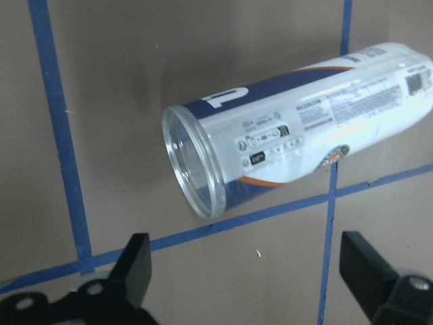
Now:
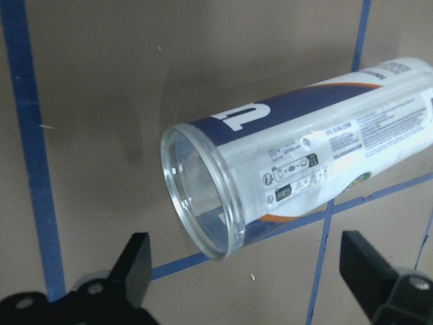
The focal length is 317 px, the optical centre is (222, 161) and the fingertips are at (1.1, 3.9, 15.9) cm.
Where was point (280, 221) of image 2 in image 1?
[258, 184]
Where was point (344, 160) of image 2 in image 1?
[315, 132]
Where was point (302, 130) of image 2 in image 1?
[273, 106]
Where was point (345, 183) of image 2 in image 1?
[320, 153]
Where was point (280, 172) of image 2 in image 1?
[253, 140]
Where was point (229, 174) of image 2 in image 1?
[208, 142]
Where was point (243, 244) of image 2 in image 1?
[227, 205]
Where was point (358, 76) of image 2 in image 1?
[337, 60]
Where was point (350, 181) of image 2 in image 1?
[325, 152]
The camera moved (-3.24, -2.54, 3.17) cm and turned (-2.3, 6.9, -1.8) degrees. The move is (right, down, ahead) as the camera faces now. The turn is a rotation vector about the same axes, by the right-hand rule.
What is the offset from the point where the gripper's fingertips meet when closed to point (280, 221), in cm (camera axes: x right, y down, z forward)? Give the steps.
Same point in image 1: (258, 184)
Lens distortion: small
Corrected for the turn = (258, 184) rotated by (2.3, -6.9, 1.8) degrees = (219, 172)
Disparity in x = 219 - 280 = -61 px
Pixels from centre = 219 - 222 = -3 px
Depth = (focal length * move right - pixels from centre * move ahead) / disparity = (317 * (-3.24) - (-3) * 3.17) / (-61) = (-1027.08 - (-9.51)) / (-61) = -1017.57 / (-61) = 16.7 cm
Right of the camera = (x - centre x) * depth / focal length = (280 - 222) * 16.7 / 317 = 3.1 cm
Down from the camera = (y - centre y) * depth / focal length = (221 - 161) * 16.7 / 317 = 3.2 cm
Offset = (right, down, depth) - fingertips = (3.1, 3.2, 16.7) - (1.1, 3.9, 15.9) = (2.0, -0.7, 0.8) cm
Between the fingers? maybe
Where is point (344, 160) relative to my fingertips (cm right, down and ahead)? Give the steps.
Same point in image 1: (315, 132)
Lens distortion: small
Corrected for the turn = (315, 132) rotated by (2.3, -6.9, 1.8) degrees = (276, 122)
Disparity in x = 276 - 344 = -68 px
Pixels from centre = 276 - 222 = 54 px
Depth = (focal length * move right - pixels from centre * move ahead) / disparity = (317 * (-3.24) - 54 * 3.17) / (-68) = (-1027.08 - 171.18) / (-68) = -1198.26 / (-68) = 17.6 cm
Right of the camera = (x - centre x) * depth / focal length = (344 - 222) * 17.6 / 317 = 6.8 cm
Down from the camera = (y - centre y) * depth / focal length = (160 - 161) * 17.6 / 317 = -0.1 cm
Offset = (right, down, depth) - fingertips = (6.8, -0.1, 17.6) - (1.1, 3.9, 15.9) = (5.7, -4.0, 1.7) cm
Between the fingers? no
